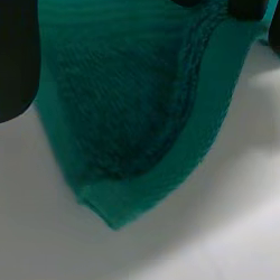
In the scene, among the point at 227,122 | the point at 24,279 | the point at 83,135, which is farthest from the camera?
the point at 227,122

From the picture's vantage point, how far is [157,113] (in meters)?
0.143

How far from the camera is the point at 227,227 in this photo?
5.50 inches

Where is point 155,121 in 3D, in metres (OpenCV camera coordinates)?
(0.005, -0.006, 0.141)

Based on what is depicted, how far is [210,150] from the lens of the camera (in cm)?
15.2

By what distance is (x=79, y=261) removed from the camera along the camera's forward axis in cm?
11.3

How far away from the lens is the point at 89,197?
0.396 feet

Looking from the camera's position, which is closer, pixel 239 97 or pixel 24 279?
pixel 24 279

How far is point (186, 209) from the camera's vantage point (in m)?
0.136

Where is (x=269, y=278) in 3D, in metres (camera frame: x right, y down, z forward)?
(0.040, 0.043, 0.138)

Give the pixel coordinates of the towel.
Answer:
[123, 112]

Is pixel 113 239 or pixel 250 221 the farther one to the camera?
pixel 250 221

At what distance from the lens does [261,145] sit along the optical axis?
16.7cm

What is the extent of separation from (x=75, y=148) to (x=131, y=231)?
0.027 m

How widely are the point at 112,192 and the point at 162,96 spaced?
39 millimetres

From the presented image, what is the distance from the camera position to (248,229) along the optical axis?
0.144 m

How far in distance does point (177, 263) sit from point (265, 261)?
33 mm
